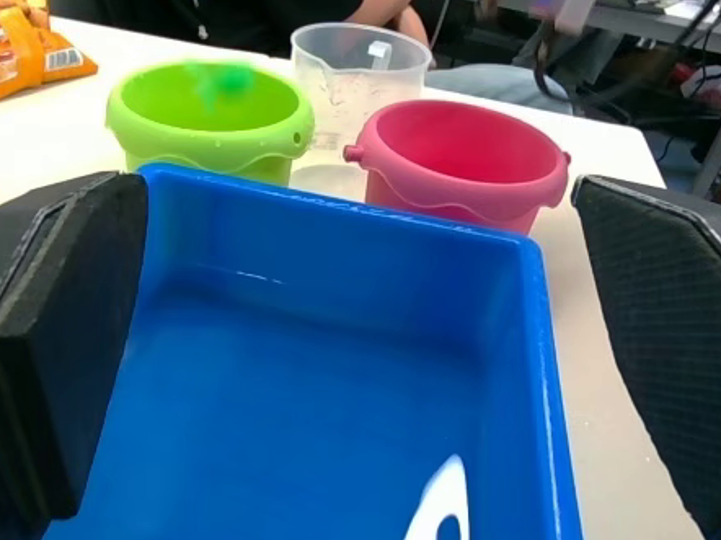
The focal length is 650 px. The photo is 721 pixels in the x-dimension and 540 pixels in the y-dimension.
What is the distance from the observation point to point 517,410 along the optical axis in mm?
231

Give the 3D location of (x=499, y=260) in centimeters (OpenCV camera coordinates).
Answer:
(6.3, -0.5, 29.6)

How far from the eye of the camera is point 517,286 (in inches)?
10.98

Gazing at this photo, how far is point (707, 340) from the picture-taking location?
70 millimetres

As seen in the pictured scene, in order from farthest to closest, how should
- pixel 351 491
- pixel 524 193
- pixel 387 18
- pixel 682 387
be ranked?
pixel 387 18
pixel 524 193
pixel 351 491
pixel 682 387

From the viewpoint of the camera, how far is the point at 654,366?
0.079 metres

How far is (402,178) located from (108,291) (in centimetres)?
25.7

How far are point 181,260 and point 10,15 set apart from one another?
34.8cm

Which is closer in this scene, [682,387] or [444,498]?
[682,387]

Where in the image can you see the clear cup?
(362,69)

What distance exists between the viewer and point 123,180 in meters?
0.084

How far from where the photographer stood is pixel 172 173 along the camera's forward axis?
0.302m

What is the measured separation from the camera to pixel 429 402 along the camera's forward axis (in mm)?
295

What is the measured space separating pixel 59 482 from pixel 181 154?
0.266 metres

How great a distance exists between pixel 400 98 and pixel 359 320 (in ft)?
0.507

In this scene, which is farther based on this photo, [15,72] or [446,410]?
[15,72]

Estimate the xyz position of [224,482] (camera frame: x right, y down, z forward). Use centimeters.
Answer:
(-5.2, 8.0, 24.3)

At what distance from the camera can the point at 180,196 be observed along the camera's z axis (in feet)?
1.002
